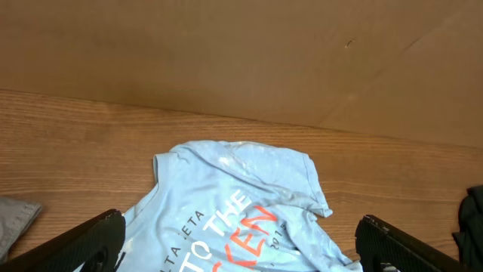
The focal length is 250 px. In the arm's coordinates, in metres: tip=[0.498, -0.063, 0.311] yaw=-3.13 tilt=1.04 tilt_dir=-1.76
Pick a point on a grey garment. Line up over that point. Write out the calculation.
Grey garment: pixel (19, 211)
Spot straight below the gripper: (169, 268)
Offset right in the image ≈ -0.181 m
Offset up in the image ≈ 0.049 m
Image right, in the arm's axes = (cos(yaw), sin(yaw)) = (cos(-3.13), sin(-3.13)) = (-1.000, -0.012)
Image up, in the arm's axes = (-sin(yaw), cos(yaw)) = (0.012, -1.000)
Move = offset right × image right + offset up × image up = -0.181 × (-1.000, -0.012) + 0.049 × (0.012, -1.000) = (0.182, -0.047) m
New position = tip + move = (0.498, -0.063) + (0.182, -0.047) = (0.680, -0.110) m
Distance to move = √(0.182² + (-0.047)²) = 0.188 m
Lined up already (within 0.02 m)? 0.188 ≥ 0.02, so no
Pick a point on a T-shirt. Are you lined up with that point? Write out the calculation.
T-shirt: pixel (223, 218)
Spot straight below the gripper: (169, 268)
Offset right in the image ≈ 0.075 m
Offset up in the image ≈ 0.076 m
Image right, in the arm's axes = (cos(yaw), sin(yaw)) = (cos(-3.13), sin(-3.13)) = (-1.000, -0.012)
Image up, in the arm's axes = (-sin(yaw), cos(yaw)) = (0.012, -1.000)
Move = offset right × image right + offset up × image up = 0.075 × (-1.000, -0.012) + 0.076 × (0.012, -1.000) = (-0.074, -0.077) m
New position = tip + move = (0.498, -0.063) + (-0.074, -0.077) = (0.424, -0.140) m
Distance to move = √((-0.074)² + (-0.077)²) = 0.107 m
Lined up (within 0.02 m)? 0.107 ≥ 0.02, so no
